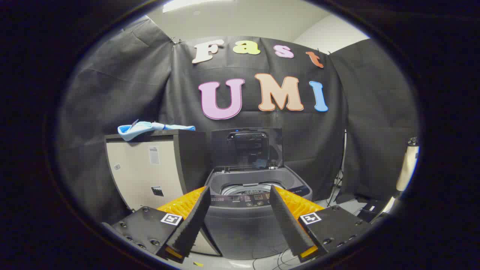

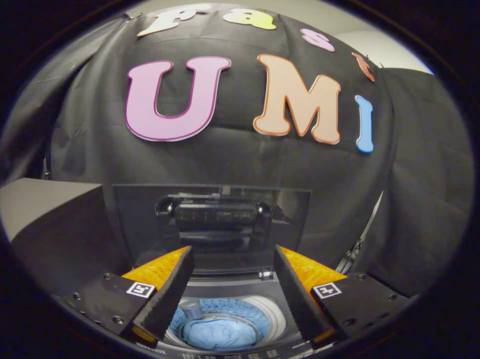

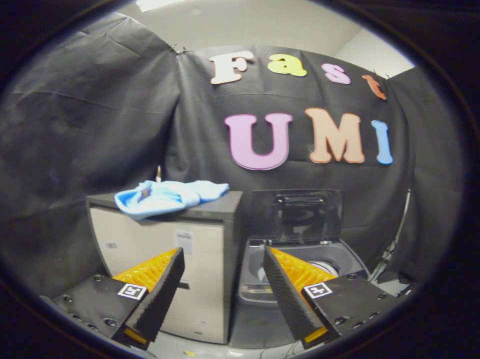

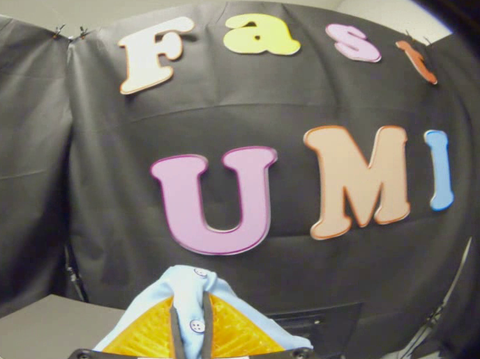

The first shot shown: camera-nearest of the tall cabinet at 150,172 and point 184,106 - The tall cabinet at 150,172.
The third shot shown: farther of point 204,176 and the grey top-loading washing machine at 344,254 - Point 204,176.
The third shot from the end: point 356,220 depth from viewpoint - 24 inches.
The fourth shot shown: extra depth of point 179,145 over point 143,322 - 19 inches.
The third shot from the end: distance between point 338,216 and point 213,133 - 24 inches.
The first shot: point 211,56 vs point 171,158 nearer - Point 171,158.
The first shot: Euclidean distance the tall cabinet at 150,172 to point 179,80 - 32 inches.
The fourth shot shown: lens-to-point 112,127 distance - 22 inches.
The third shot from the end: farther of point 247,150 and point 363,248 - Point 363,248.
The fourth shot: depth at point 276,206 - 21 inches.
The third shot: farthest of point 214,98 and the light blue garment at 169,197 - Point 214,98.
